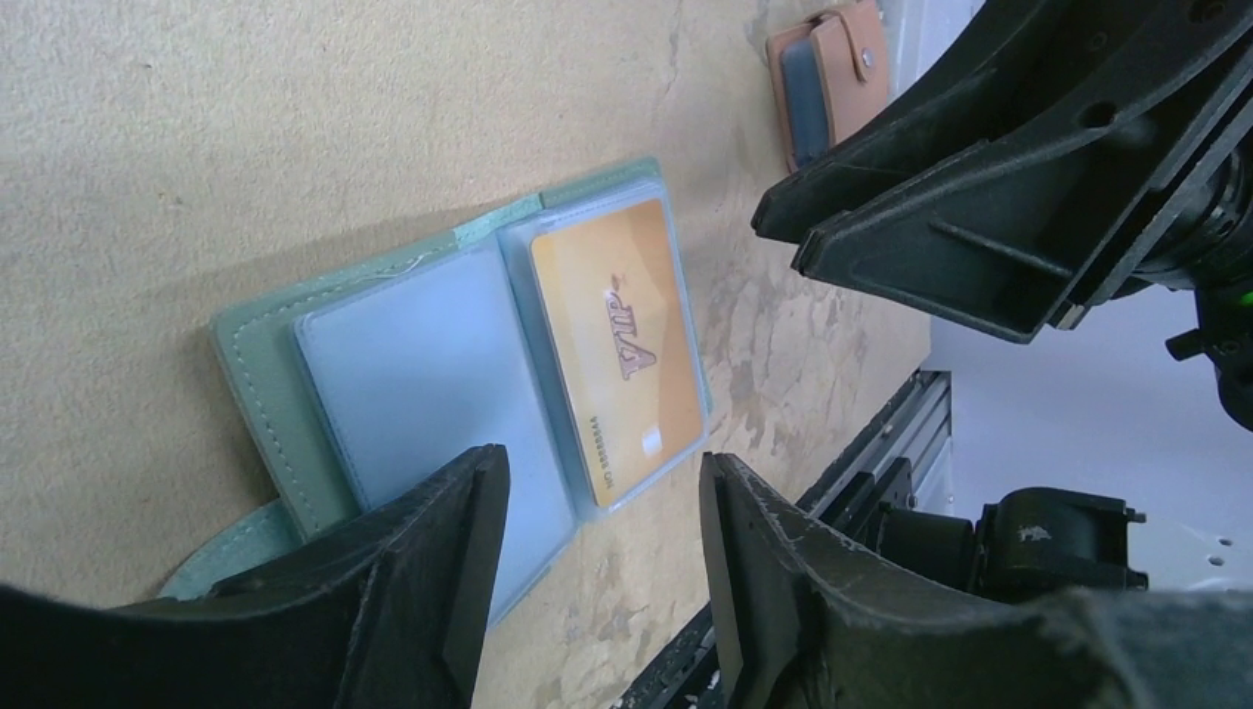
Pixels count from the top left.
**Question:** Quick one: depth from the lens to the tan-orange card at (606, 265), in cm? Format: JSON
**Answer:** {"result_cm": 19.0}

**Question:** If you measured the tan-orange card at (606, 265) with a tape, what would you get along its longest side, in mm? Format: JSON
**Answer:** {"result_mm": 84}

